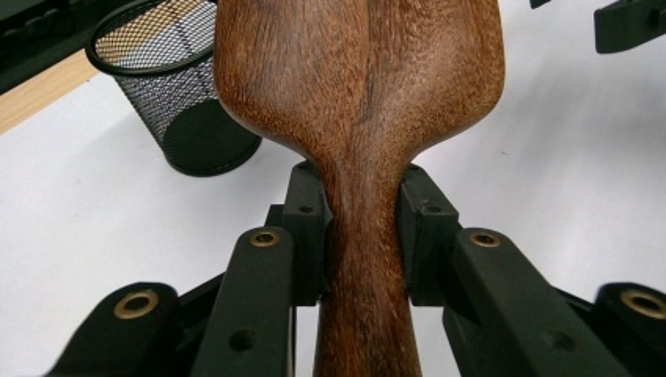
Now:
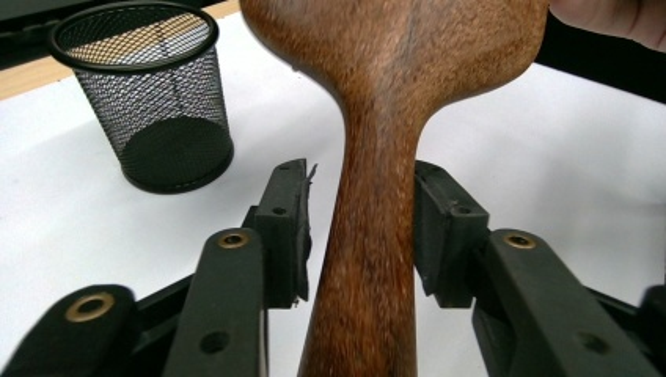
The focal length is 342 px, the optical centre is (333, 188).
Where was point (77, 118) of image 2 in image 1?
[116, 115]
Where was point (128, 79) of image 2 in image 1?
[159, 79]
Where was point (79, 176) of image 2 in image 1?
[129, 170]
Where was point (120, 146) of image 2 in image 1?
[160, 136]
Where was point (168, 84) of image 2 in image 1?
[197, 76]
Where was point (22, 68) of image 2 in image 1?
[52, 72]
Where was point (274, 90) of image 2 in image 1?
hidden
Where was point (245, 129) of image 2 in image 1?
hidden
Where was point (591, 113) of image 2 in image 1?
hidden
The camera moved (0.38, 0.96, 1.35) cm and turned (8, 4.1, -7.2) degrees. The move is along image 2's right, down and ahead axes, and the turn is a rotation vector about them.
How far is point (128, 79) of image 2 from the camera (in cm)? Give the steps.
In image 1: (159, 79)
Lens distortion: small
With the camera's turn undone = (159, 79) rotated by (-8, -4.1, 7.2) degrees = (147, 104)
Disparity in y = 104 − 79 = 25 px
Pixels from centre = 104 − 188 = -84 px
Depth = (focal length × move down − pixels from centre × move ahead) / disparity = (342 × 0.96 − (-84) × 1.35) / 25 = (328.32 − (-113.4)) / 25 = 441.72 / 25 = 17.7 cm
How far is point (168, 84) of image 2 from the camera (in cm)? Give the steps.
In image 1: (197, 76)
Lens distortion: small
With the camera's turn undone = (197, 76) rotated by (-8, -4.1, 7.2) degrees = (186, 107)
Disparity in y = 107 − 84 = 23 px
Pixels from centre = 107 − 188 = -81 px
Depth = (focal length × move down − pixels from centre × move ahead) / disparity = (342 × 0.96 − (-81) × 1.35) / 23 = (328.32 − (-109.35)) / 23 = 437.67 / 23 = 19.0 cm
